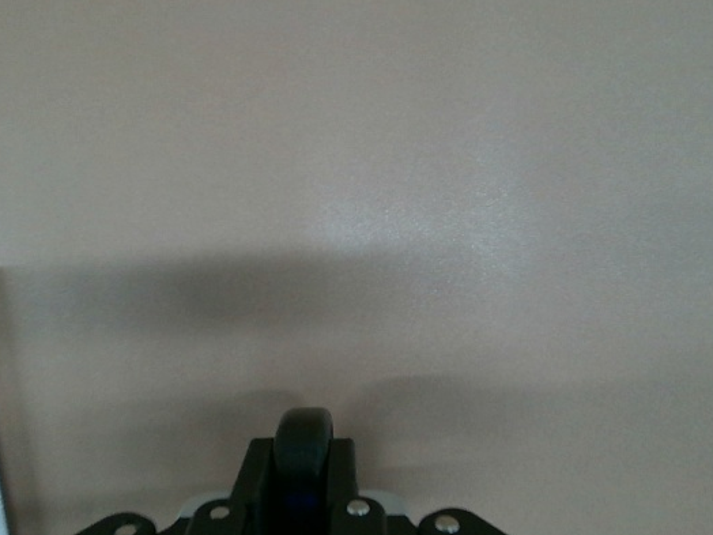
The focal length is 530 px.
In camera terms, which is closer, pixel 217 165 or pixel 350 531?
pixel 350 531

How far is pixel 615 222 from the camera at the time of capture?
21.5 cm

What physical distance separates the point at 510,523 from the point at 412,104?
175 mm

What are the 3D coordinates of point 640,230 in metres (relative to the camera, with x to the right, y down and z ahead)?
(0.114, -0.015, 0.215)

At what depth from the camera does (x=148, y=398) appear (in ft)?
0.695

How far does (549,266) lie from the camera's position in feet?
0.704

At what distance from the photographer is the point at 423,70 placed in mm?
214

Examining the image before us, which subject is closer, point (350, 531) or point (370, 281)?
point (350, 531)

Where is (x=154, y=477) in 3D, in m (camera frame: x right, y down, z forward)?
(-0.083, 0.086, 0.212)

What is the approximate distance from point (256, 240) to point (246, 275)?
1.5cm

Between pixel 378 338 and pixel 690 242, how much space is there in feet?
0.430

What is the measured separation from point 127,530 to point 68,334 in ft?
0.428

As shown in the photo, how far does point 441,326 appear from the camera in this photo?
0.214 meters

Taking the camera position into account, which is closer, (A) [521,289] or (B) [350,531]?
(B) [350,531]

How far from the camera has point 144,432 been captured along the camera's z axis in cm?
21.2

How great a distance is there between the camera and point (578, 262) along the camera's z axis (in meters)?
0.215

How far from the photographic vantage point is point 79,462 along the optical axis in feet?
0.693

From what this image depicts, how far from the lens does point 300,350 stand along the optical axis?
213 millimetres

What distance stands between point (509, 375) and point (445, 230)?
0.209ft

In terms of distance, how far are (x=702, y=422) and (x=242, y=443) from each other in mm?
186

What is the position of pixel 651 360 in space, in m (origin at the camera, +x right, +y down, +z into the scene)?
(0.119, 0.037, 0.215)
